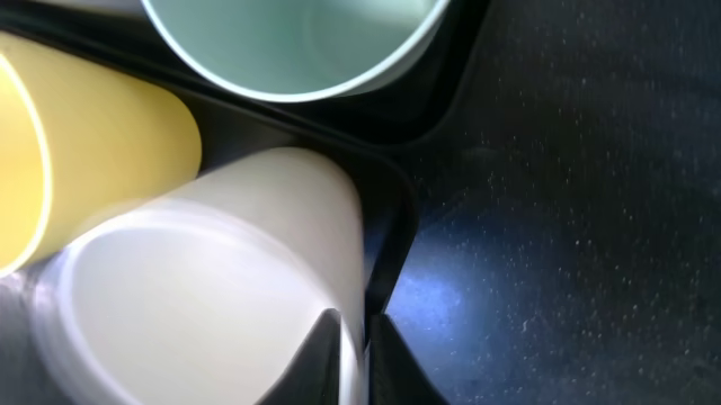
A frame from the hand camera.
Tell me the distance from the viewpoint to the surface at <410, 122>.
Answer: 15.5 centimetres
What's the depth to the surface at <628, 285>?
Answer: 15.2 centimetres
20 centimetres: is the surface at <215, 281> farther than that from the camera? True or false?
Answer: false
